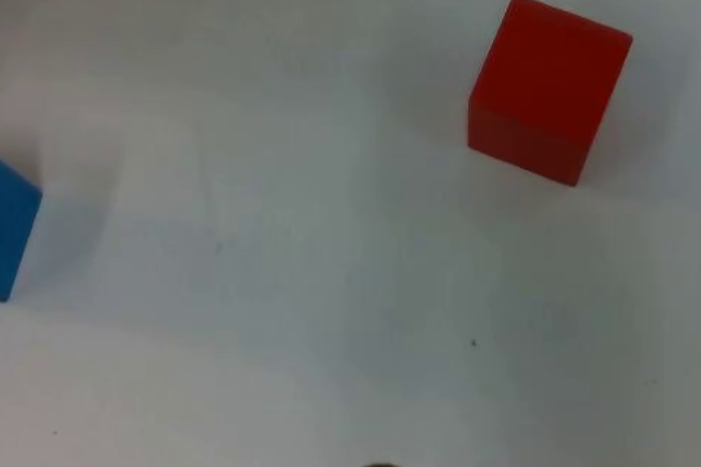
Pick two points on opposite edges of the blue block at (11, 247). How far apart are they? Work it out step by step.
True span: about 5.0 cm
Edge pixels: (11, 170), (11, 292)
Span in pixels = 292 - 170 = 122 px
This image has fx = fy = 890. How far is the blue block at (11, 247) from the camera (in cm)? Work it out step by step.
Depth = focal length * true span / span in pixels = 890 * 5.0 / 122 = 36.5 cm
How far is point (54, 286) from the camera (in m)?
0.361
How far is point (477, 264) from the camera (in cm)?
36.2
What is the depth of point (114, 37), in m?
0.387
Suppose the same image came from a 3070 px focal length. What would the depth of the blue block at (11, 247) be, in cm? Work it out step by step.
Depth = focal length * true span / span in pixels = 3070 * 5.0 / 122 = 125.8 cm
